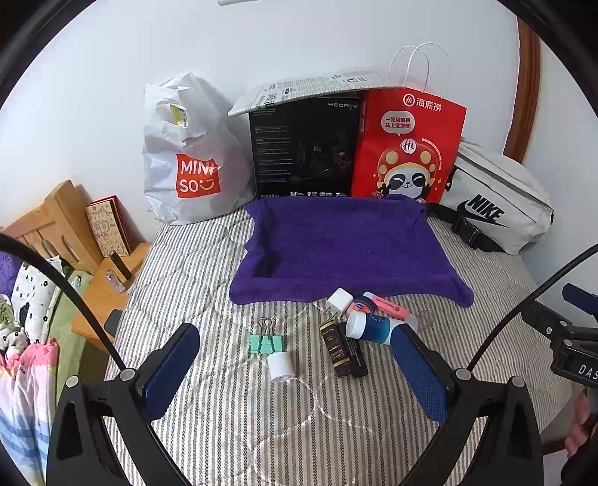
(1) Would the white tape roll @ (280, 366) be more than 0.42 m from the camera in this shot?
Solution: nope
(2) ok so the pink highlighter @ (386, 304) and the black box @ (306, 149), which one is further away from the camera in this shot
Solution: the black box
(3) When you look at this photo, can you tell me which of the two, the purple towel @ (344, 246) or the white charger plug @ (339, 299), is positioned farther away from the camera that took it?
Solution: the purple towel
